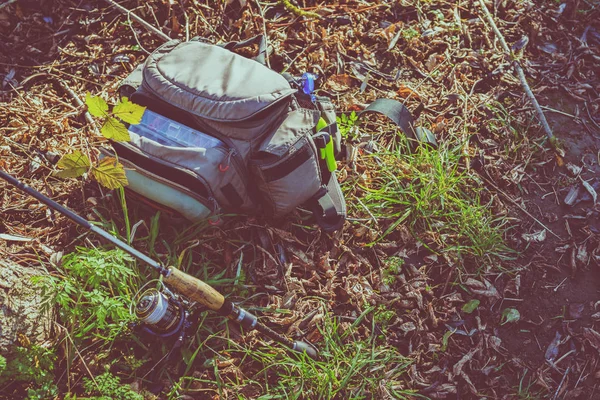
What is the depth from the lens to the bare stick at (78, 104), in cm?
342.2
